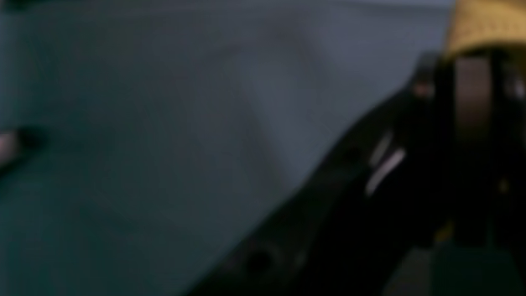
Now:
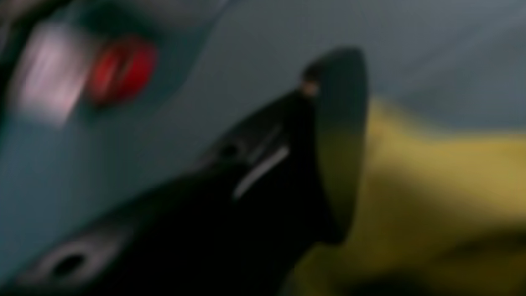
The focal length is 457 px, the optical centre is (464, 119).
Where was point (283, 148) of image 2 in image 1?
on the gripper
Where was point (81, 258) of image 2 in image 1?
on the gripper
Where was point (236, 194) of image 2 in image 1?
on the gripper
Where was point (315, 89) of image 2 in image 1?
on the gripper
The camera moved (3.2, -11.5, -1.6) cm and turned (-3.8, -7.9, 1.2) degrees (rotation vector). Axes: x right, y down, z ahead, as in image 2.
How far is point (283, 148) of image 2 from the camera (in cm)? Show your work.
Same point in image 1: it moves with the camera, so can't triangulate
Depth by eye ≈ 8.3 cm
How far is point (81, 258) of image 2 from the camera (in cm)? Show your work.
Same point in image 1: it moves with the camera, so can't triangulate
Depth by eye ≈ 5.6 cm
